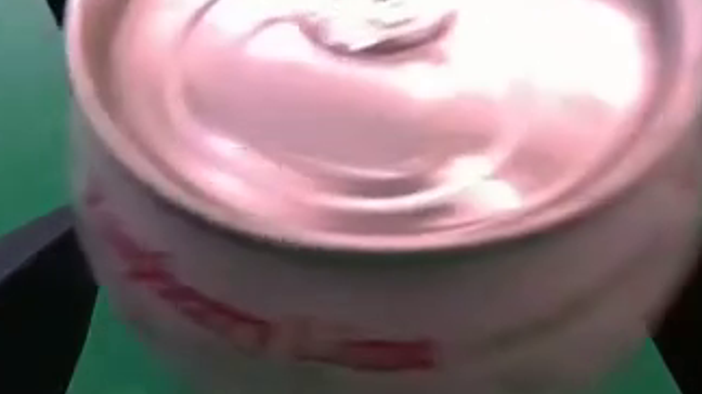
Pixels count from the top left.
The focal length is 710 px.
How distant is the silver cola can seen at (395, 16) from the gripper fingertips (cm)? ~4.6 cm
